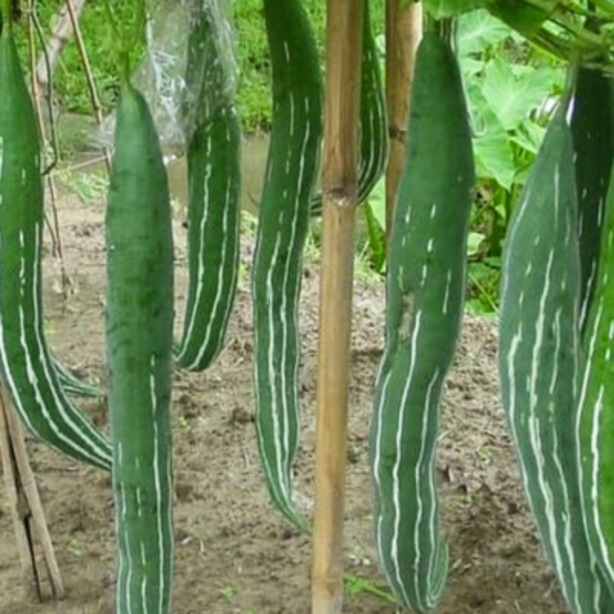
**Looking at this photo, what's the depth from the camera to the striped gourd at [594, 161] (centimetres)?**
Around 240.4 centimetres.

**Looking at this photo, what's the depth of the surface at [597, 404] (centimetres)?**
Around 220.3 centimetres.

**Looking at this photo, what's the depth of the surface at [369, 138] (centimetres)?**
Around 272.0 centimetres.

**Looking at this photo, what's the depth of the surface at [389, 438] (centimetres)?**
Around 241.2 centimetres.

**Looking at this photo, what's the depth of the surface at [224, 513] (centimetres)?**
Around 358.9 centimetres.

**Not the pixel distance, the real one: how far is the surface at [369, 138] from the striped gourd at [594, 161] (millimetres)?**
~383 millimetres

